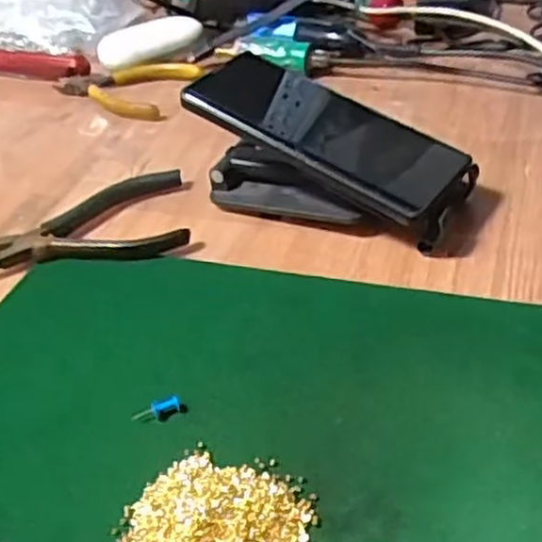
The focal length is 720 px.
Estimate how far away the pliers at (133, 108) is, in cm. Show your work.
Edges: (55, 90), (203, 72)
Actual size across the view ~ 12.3 cm
Size in the image = sqrt((203 - 55)**2 + (90 - 72)**2) = 149 px
Distance = focal length * actual size / size in the image = 720 * 12.3 / 149 = 59.4 cm
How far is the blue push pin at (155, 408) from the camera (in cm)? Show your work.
Edges: (131, 419), (182, 403)
Actual size across the view ~ 2.5 cm
Size in the image = sqrt((182 - 131)**2 + (419 - 403)**2) = 53 px
Distance = focal length * actual size / size in the image = 720 * 2.5 / 53 = 34.0 cm
